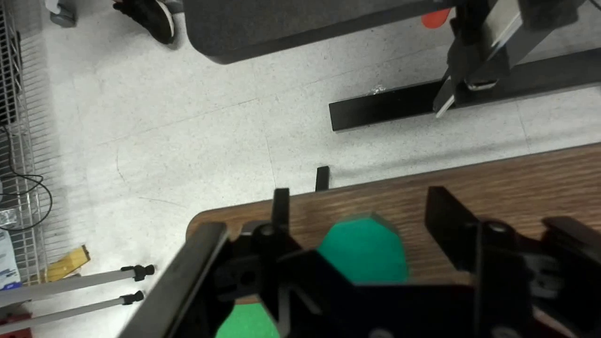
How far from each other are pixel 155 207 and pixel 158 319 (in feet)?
3.37

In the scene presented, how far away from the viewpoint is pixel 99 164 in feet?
3.54

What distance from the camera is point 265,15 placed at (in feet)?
0.60

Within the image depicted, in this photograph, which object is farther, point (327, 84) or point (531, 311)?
point (327, 84)

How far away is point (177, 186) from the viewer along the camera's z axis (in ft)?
3.31

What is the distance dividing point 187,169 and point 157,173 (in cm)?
9.9

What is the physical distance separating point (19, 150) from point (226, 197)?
775mm

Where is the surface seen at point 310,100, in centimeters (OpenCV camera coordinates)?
(2.6, -18.2, 89.9)

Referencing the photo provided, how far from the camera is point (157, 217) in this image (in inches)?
40.26

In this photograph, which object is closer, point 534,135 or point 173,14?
point 534,135

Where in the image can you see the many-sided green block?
(366, 250)

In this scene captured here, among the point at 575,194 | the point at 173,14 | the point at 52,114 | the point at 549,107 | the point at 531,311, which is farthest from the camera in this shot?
the point at 52,114

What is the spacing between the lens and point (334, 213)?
0.20 m

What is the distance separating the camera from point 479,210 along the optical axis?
6.96 inches

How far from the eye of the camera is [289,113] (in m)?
0.91

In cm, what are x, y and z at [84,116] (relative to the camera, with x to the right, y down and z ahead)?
(-68.9, -17.0, 109.8)

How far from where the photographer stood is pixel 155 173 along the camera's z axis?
3.373ft

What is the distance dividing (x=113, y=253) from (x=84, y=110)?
0.46 metres
